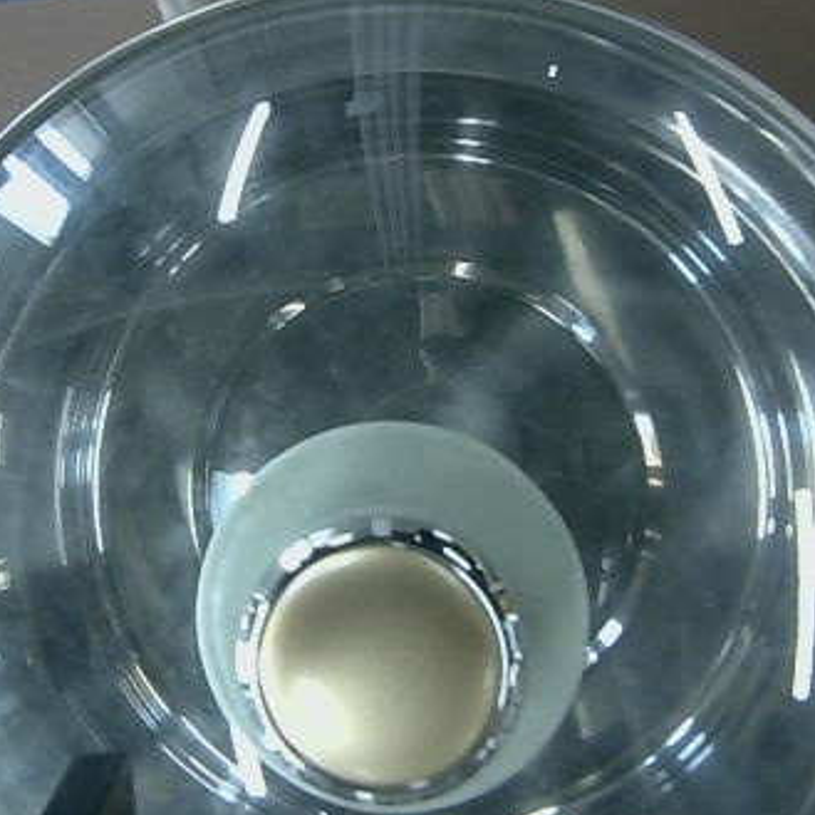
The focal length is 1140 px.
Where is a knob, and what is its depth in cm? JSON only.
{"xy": [377, 670], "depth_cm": 17.0}
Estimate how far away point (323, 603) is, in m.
0.171
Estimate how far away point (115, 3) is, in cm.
37.3
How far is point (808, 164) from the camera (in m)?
0.224
